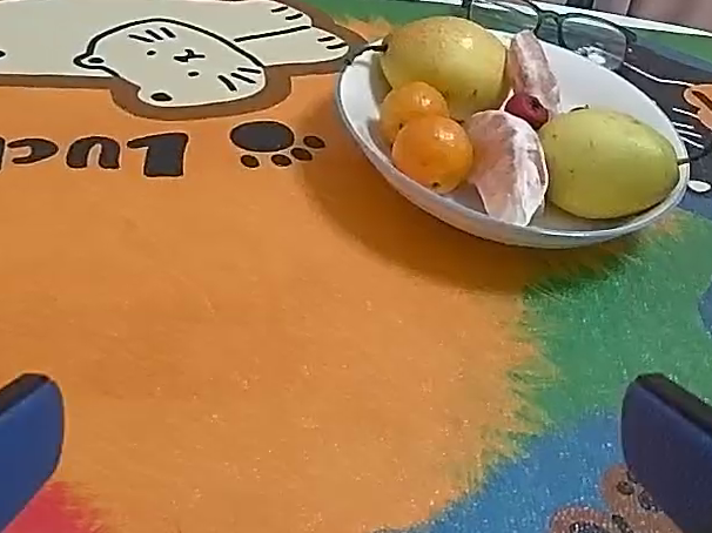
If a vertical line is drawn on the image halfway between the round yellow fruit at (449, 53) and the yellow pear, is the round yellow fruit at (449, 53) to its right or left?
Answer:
left
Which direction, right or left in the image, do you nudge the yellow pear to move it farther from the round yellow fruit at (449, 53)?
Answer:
right
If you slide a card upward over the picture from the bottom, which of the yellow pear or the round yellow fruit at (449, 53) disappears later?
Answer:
the round yellow fruit
